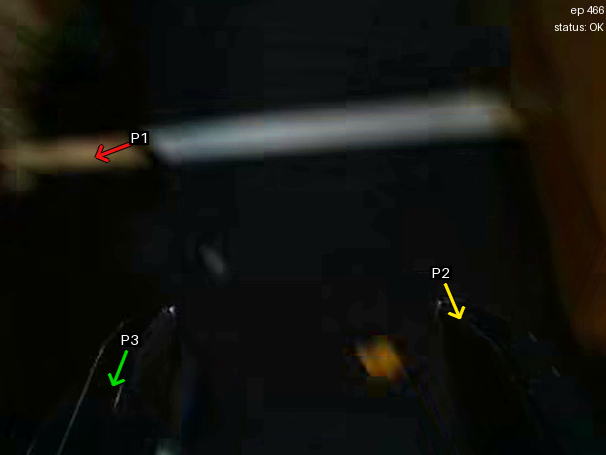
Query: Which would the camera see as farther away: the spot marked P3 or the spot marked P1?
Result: spot marked P1
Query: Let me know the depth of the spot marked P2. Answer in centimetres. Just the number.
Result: 9.5
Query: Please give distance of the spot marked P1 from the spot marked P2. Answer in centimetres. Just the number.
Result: 79.8
